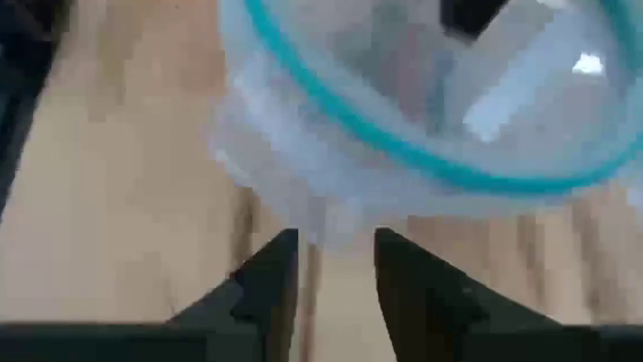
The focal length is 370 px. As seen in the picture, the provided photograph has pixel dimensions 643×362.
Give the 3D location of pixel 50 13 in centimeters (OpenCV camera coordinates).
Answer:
(-13.8, -8.5, 18.1)

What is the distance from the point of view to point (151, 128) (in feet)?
0.586

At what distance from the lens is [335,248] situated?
17.2 cm

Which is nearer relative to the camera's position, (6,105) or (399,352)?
(399,352)

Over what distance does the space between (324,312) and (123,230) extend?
96 mm

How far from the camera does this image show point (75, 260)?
150mm

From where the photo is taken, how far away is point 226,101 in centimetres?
19.0

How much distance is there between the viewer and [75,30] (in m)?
0.190

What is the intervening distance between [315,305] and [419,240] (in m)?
0.061

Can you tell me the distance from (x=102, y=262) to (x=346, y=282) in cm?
10.7

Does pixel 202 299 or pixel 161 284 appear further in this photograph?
pixel 161 284

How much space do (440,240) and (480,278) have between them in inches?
1.02

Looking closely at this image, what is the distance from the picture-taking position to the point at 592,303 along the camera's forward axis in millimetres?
187

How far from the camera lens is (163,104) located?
18.4cm

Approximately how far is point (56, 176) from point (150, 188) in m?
0.042

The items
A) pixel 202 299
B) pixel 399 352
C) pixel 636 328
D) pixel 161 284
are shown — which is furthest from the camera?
pixel 161 284

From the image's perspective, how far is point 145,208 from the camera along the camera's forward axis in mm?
164

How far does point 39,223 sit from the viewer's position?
6.03 inches

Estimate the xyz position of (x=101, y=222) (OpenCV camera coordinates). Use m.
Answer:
(-0.097, 0.018, 0.158)

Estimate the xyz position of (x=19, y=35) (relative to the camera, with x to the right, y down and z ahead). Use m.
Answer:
(-0.146, -0.070, 0.172)

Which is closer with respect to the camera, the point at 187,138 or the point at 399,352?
the point at 399,352

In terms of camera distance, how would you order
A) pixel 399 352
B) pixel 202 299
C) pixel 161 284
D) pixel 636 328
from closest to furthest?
pixel 636 328 → pixel 202 299 → pixel 399 352 → pixel 161 284

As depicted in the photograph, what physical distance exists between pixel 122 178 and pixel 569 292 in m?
0.224
